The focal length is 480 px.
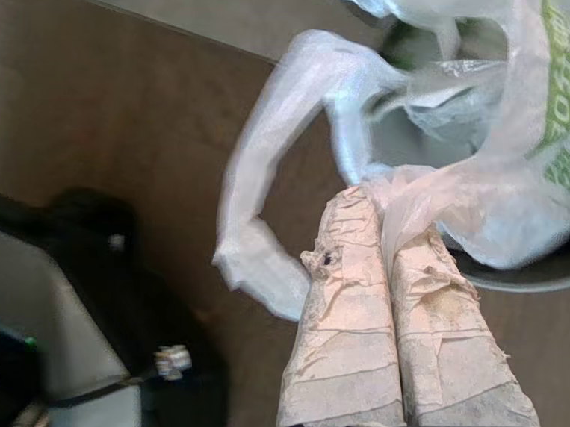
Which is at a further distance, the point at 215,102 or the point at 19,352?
the point at 215,102

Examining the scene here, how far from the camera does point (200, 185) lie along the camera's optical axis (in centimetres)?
69.1

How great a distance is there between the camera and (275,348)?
26.78 inches

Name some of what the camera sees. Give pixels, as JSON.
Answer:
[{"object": "trash bag", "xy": [559, 107]}]

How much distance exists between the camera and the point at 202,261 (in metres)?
0.71

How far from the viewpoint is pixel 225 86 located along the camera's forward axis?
0.66 meters

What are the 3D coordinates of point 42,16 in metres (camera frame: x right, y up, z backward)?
(-0.356, 0.290, -0.762)

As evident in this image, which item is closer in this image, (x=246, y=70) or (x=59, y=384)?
(x=59, y=384)

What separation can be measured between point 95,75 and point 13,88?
15.6cm

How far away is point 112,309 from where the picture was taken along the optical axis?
48.0cm

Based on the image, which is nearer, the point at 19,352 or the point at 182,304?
the point at 19,352

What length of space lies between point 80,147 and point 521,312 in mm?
660

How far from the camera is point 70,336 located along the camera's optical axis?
0.47 m

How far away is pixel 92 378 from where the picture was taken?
468mm

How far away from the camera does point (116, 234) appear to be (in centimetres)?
69.2

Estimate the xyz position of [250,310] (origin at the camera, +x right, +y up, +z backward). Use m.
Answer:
(-0.048, -0.137, -0.692)

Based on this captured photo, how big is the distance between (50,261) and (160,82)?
1.080 feet

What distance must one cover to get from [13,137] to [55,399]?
1.596 feet
